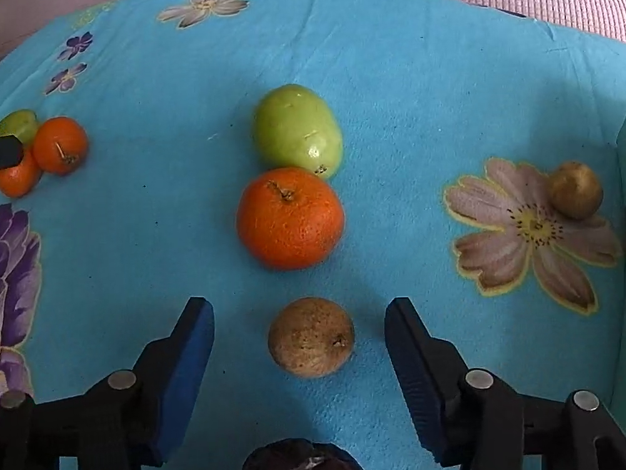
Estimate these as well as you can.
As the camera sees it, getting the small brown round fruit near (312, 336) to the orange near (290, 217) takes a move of 7 mm left, 35 mm up and 22 mm forward.
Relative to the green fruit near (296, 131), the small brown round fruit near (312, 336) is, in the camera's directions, 5 mm right, 69 mm down and 45 mm back.
